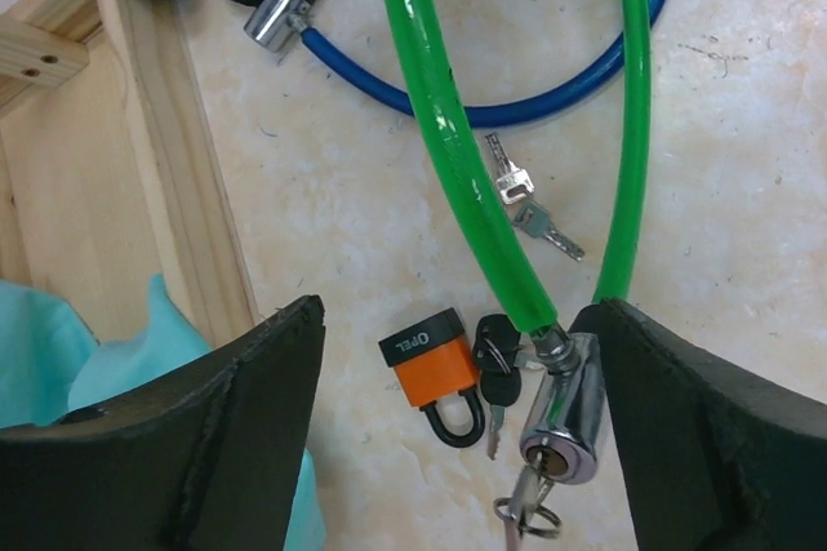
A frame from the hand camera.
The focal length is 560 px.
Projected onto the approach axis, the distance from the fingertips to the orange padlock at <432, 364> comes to 6.0 cm.
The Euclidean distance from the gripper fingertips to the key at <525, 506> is 5.3 cm.
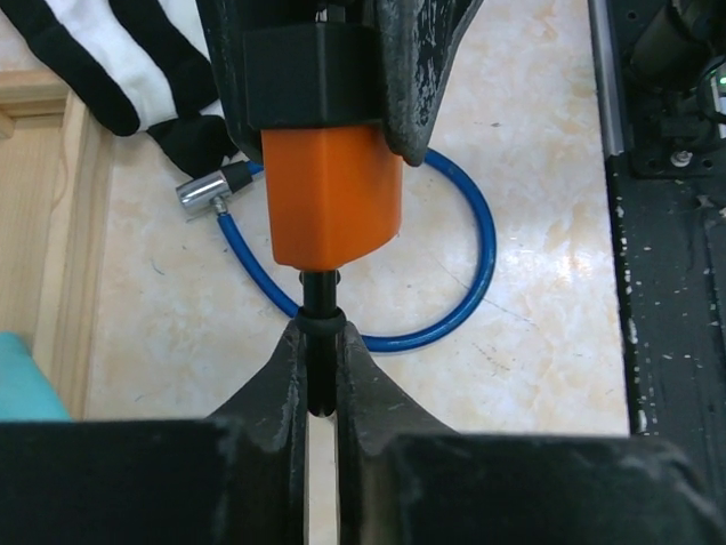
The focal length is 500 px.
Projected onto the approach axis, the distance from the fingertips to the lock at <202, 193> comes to 22.0 cm.
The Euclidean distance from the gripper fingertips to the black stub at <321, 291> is 4.0 cm.
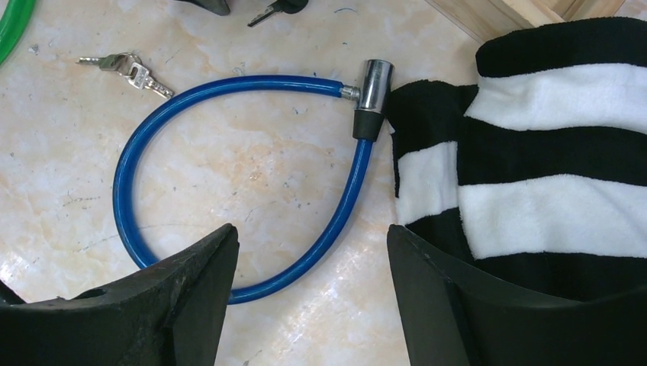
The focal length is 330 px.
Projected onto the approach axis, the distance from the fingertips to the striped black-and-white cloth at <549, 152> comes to 9.3 cm.
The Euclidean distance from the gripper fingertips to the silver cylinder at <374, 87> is 14.5 cm.
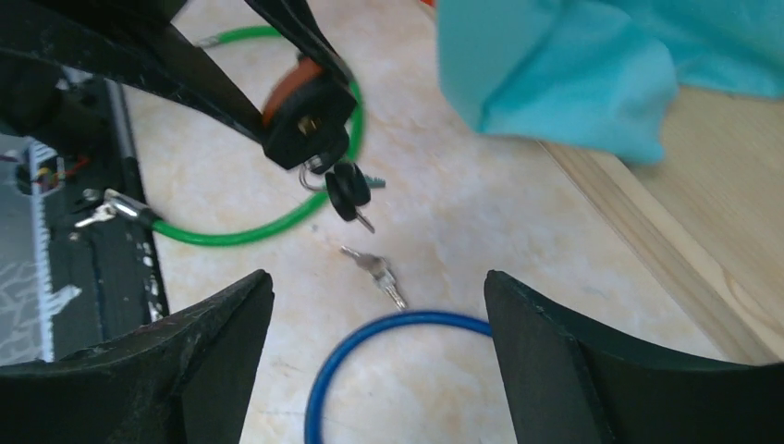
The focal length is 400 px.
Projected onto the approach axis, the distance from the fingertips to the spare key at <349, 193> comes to 4.3 cm.
